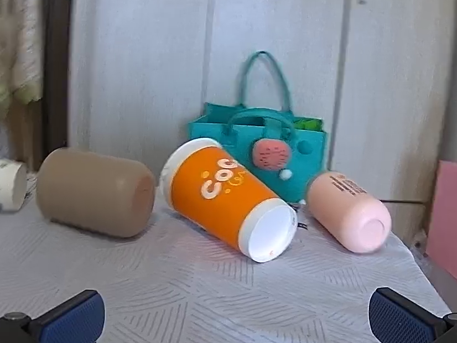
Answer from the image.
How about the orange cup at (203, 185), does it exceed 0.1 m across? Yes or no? no
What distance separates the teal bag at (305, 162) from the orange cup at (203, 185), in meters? I'd say 0.526 m.
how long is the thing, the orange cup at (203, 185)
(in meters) Looks like 0.152 m.
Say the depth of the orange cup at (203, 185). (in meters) The orange cup at (203, 185) sits about 0.396 m away.
